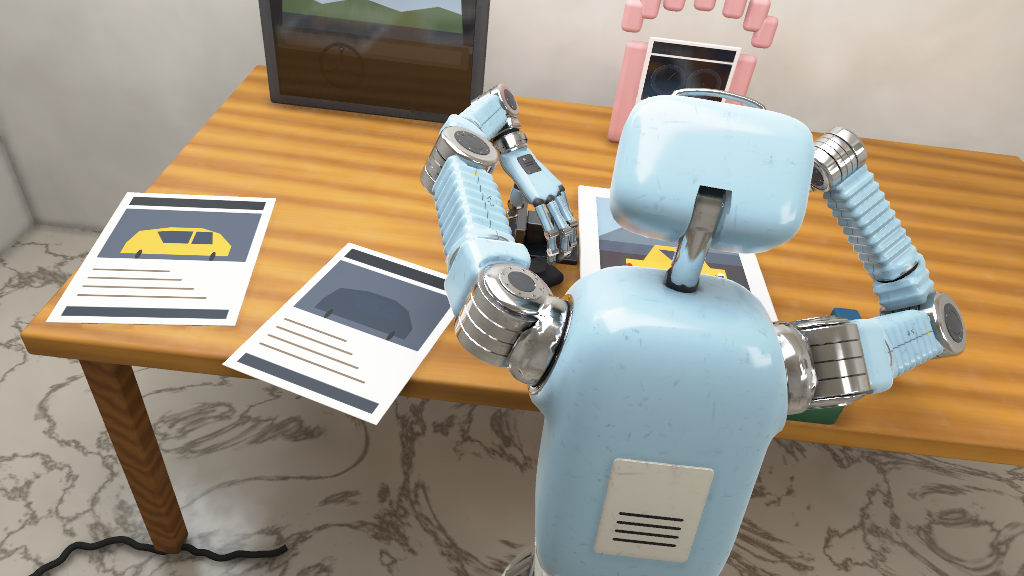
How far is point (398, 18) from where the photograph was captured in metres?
1.69

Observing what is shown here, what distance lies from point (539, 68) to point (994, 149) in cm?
141.7

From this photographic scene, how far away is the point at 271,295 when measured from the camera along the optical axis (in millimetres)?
1277

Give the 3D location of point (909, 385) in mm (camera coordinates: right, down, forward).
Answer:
(706, 173, 1262)

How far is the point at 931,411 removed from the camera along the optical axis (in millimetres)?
1217

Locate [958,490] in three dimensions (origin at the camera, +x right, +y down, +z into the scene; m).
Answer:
(1.293, 0.586, 2.056)

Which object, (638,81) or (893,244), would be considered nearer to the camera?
(893,244)

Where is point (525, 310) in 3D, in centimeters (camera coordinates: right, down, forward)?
(1.5, 2.5, 77.4)

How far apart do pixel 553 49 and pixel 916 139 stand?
3.761ft

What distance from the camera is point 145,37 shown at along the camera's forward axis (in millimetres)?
2115

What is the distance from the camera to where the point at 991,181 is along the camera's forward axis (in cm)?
191.9

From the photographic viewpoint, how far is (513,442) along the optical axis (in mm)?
2030

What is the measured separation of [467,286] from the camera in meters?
0.82

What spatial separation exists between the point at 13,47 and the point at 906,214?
8.449 ft

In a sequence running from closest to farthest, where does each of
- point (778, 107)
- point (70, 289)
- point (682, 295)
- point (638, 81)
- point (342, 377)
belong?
1. point (682, 295)
2. point (342, 377)
3. point (70, 289)
4. point (638, 81)
5. point (778, 107)

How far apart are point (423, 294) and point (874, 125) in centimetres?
159.5

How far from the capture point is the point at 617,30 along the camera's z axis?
201.9 centimetres

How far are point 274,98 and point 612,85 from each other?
965mm

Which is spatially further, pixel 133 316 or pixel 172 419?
pixel 172 419

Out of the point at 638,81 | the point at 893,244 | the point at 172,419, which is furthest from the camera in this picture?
the point at 172,419

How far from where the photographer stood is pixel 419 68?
1.76 m

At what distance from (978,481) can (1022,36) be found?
127.1 centimetres

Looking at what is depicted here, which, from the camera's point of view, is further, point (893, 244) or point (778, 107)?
point (778, 107)
